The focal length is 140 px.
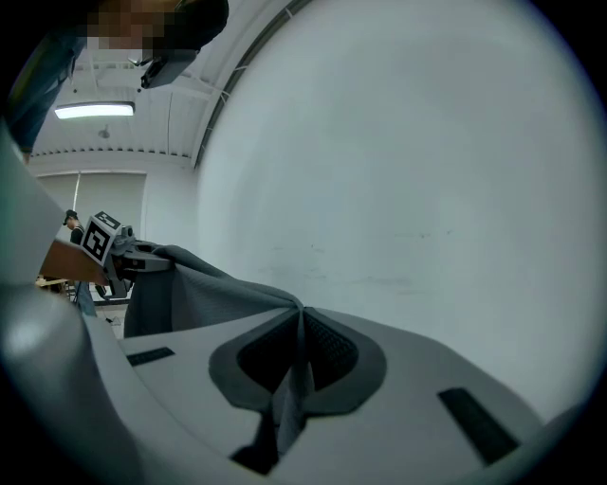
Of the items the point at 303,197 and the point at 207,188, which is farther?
the point at 207,188

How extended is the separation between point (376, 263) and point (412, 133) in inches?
8.34

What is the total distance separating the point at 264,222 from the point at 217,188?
0.817 m

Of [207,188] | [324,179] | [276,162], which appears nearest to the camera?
[324,179]

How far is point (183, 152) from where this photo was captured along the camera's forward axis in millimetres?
1940

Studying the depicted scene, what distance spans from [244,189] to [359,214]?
540mm

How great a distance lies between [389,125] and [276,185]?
323 millimetres

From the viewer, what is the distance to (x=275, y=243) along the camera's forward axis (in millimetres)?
401

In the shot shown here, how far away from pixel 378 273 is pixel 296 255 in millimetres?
190

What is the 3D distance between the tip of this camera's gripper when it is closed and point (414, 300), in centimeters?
17.2

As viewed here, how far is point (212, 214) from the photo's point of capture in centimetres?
106.4

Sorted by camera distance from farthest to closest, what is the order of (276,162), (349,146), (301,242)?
(276,162) > (301,242) > (349,146)

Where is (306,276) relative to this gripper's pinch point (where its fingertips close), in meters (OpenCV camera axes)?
(0.011, 0.023, 0.204)

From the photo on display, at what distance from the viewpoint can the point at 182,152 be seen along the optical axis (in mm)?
1949

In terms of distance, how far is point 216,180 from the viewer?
0.998 meters

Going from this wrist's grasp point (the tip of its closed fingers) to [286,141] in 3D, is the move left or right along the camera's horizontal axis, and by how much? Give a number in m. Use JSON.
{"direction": "left", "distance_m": 0.047}

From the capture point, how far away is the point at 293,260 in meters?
0.343

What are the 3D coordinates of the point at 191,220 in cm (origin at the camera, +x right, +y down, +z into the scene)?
(-208.5, -39.6, 221.1)

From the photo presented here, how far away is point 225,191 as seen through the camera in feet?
2.616

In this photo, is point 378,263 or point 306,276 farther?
point 306,276

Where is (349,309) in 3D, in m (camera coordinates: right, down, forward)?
(0.079, 0.121, 0.236)

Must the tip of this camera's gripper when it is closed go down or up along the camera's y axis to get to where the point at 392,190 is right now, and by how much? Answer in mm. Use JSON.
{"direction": "up", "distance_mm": 129}

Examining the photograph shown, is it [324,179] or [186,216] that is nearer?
[324,179]

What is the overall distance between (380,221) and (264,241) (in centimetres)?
34.8

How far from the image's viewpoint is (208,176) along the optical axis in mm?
1322

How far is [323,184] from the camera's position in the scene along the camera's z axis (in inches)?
11.09

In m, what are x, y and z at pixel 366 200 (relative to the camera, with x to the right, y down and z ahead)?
(0.100, -0.068, 0.218)
